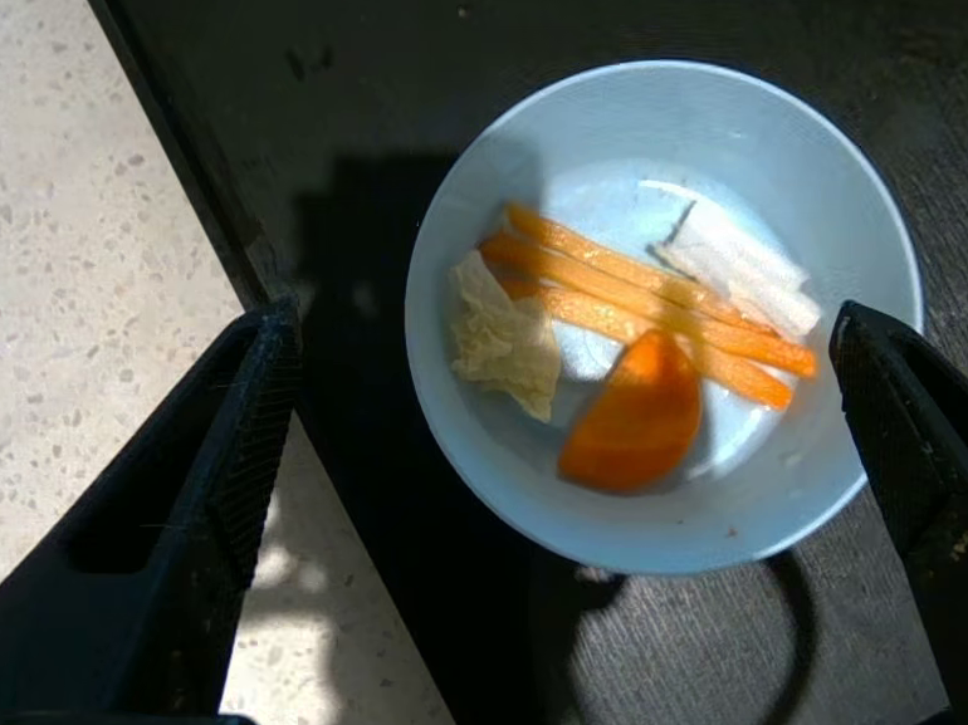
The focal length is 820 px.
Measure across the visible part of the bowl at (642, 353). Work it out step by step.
Actual size ≈ 12.2 cm
Edge pixels: (568, 557), (744, 74)
Apparent size = sqrt((744 - 568)^2 + (557 - 74)^2) = 514 px
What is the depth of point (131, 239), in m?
0.246
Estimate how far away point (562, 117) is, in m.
0.205
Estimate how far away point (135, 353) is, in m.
0.245
